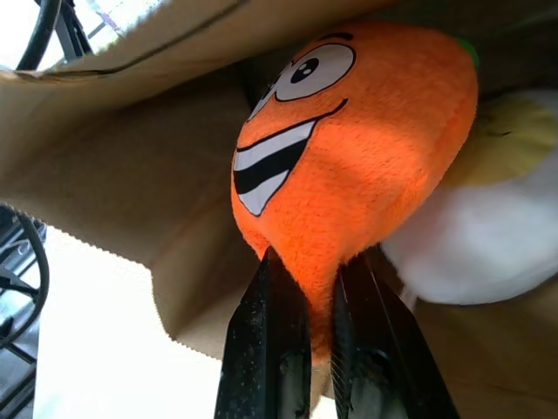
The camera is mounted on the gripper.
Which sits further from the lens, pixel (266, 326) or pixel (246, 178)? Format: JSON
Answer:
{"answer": "pixel (246, 178)"}
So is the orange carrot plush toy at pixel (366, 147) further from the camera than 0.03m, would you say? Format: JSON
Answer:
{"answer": true}
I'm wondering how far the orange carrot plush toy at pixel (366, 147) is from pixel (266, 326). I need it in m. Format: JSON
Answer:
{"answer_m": 0.043}
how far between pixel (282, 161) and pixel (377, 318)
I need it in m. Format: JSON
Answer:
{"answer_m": 0.041}
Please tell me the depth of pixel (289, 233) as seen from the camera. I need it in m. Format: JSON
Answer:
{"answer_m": 0.075}
